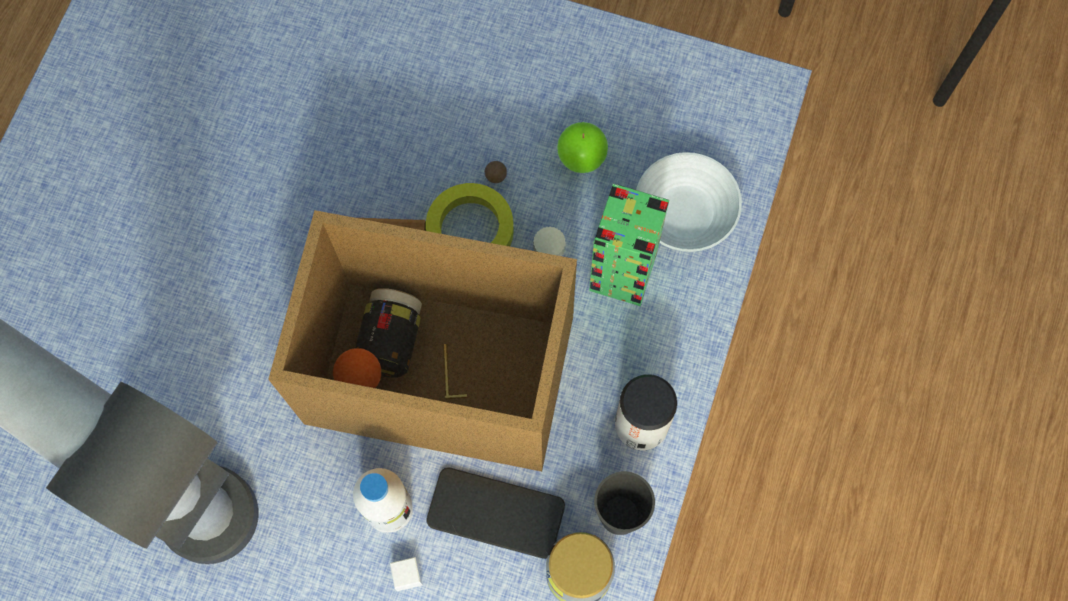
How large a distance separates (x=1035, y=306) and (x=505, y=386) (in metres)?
1.443

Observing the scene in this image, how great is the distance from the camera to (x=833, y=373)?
259.0cm

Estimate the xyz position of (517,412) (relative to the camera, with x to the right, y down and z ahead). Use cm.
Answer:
(-2.0, 13.8, 162.3)

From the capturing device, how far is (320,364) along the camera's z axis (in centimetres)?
159.4

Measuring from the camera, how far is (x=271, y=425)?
1624mm

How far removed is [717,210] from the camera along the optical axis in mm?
1699

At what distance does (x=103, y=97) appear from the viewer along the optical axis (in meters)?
1.766

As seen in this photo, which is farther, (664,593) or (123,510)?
(664,593)

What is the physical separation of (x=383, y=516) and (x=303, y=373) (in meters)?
0.190

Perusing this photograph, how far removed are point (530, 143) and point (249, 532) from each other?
61.4cm

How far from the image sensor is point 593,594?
145.8 centimetres

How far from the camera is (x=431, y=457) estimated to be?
161.0cm

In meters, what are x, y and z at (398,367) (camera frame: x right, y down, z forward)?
(-0.164, 0.082, 1.587)

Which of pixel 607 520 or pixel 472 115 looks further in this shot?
pixel 472 115

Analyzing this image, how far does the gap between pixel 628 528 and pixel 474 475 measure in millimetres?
197

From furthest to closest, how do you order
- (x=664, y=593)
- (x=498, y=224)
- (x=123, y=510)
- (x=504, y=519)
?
1. (x=664, y=593)
2. (x=498, y=224)
3. (x=504, y=519)
4. (x=123, y=510)

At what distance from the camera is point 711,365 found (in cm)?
164.2

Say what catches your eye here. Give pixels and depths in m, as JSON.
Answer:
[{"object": "bowl", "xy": [693, 200], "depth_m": 1.707}, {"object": "cup", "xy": [624, 502], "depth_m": 1.586}]
